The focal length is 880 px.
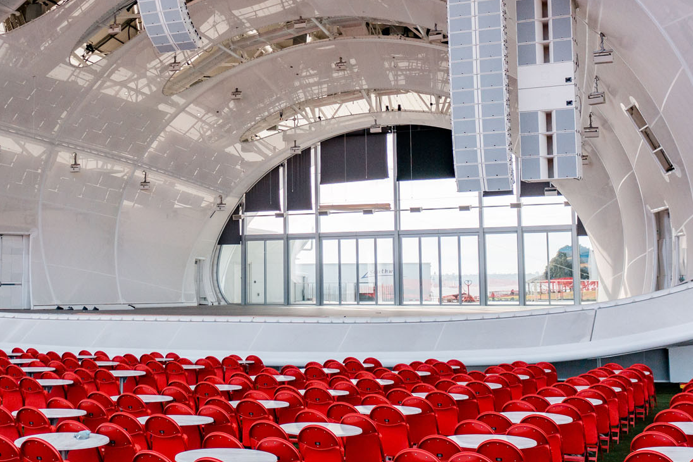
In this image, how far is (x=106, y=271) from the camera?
101 ft

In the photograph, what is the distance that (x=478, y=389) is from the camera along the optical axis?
32.0ft

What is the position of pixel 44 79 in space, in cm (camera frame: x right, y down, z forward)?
(-864, -433, 2438)

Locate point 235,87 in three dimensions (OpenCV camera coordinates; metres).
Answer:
(-4.05, -5.26, 31.68)

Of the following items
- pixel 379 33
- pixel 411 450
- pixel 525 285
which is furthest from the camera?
pixel 525 285

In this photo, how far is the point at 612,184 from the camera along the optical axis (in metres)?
26.7

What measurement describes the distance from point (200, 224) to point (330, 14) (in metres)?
14.7

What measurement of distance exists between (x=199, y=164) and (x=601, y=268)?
1555 cm

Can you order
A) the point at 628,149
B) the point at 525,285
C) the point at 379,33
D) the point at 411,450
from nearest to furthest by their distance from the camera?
the point at 411,450, the point at 628,149, the point at 379,33, the point at 525,285

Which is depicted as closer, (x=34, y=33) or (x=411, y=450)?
(x=411, y=450)

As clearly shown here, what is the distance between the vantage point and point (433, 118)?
1405 inches

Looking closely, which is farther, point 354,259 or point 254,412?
point 354,259

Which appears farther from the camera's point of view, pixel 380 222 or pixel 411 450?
pixel 380 222

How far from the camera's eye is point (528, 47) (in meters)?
14.9

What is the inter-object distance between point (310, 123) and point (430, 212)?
627cm

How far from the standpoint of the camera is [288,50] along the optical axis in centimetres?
3048

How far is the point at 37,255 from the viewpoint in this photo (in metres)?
27.4

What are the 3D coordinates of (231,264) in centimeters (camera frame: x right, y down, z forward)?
(-523, 150, 3991)

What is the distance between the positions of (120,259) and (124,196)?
2.29 metres

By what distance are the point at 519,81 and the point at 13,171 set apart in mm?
16956

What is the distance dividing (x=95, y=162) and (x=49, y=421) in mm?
22492

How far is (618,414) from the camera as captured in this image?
9.92m

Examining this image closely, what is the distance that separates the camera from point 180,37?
16.3 m
